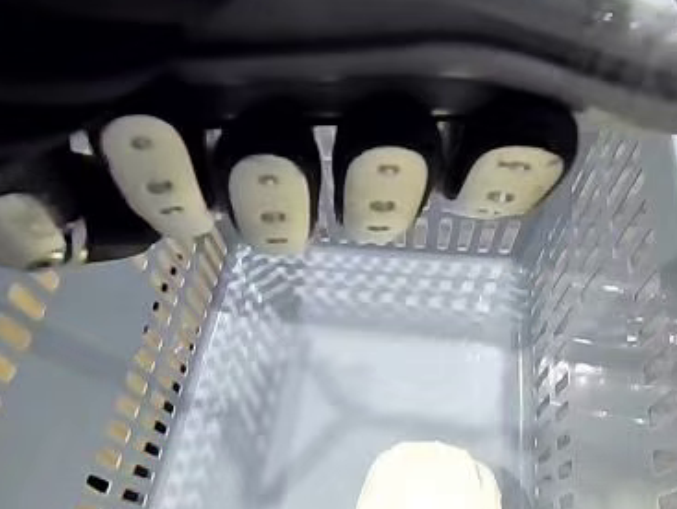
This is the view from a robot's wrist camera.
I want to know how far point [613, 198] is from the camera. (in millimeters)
Around 224 mm
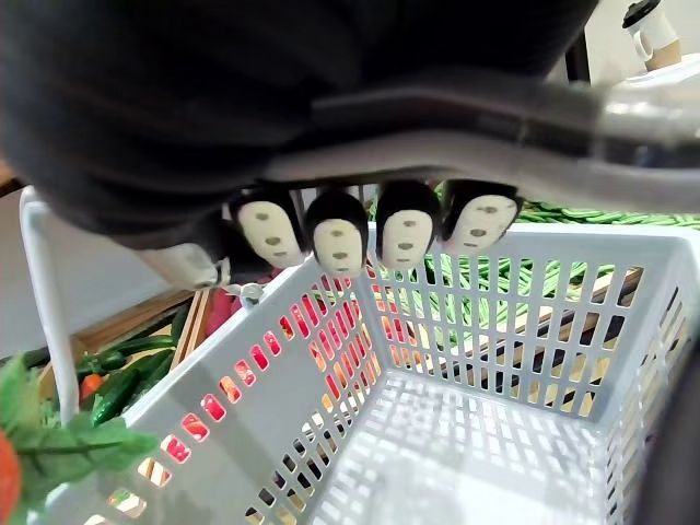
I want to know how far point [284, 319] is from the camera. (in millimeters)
Around 274 mm
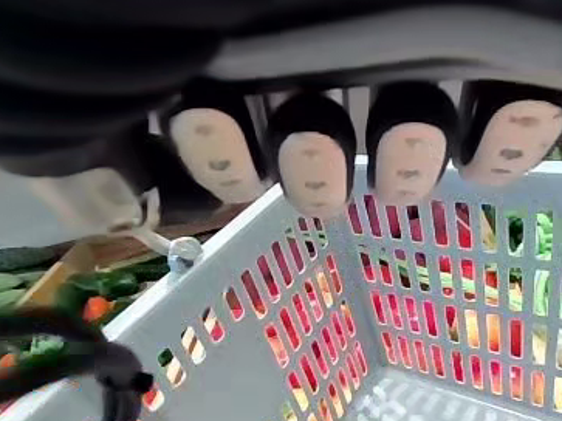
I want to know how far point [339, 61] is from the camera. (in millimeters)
Around 66 mm
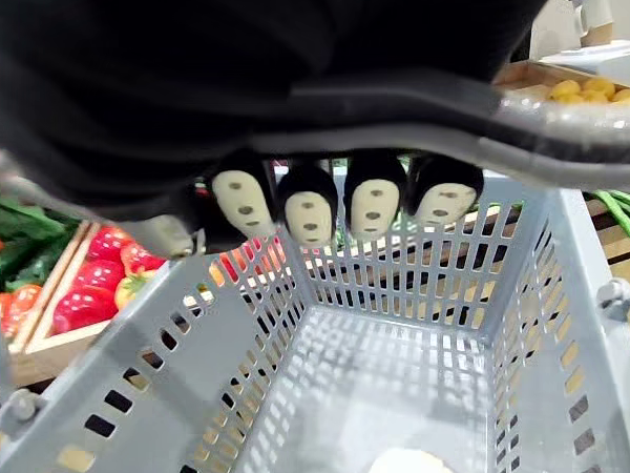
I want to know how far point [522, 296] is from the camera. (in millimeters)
Around 253 mm
